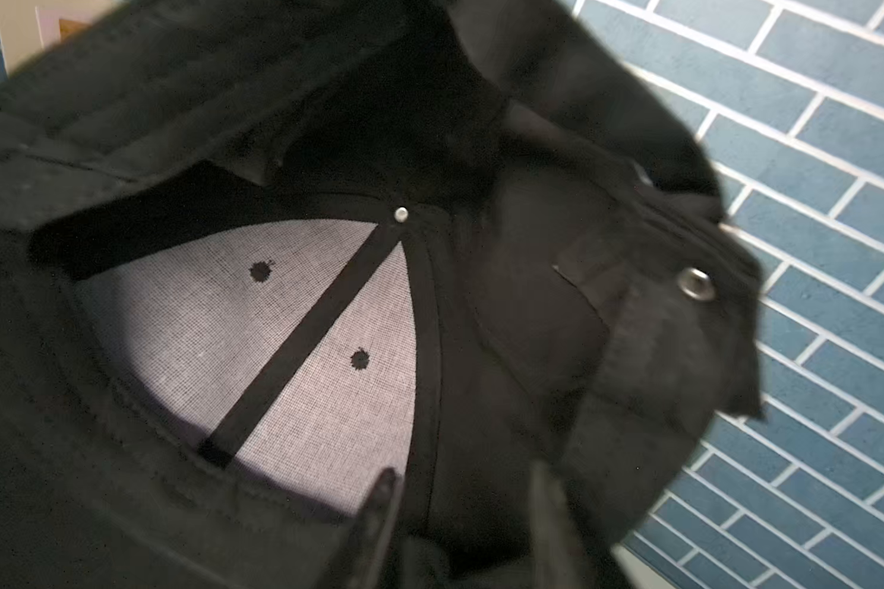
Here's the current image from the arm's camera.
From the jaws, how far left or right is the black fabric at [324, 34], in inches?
left: 1.3 in

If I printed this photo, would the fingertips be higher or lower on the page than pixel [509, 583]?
higher

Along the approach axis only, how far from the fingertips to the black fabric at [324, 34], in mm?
48 mm

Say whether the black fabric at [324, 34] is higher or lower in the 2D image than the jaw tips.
higher

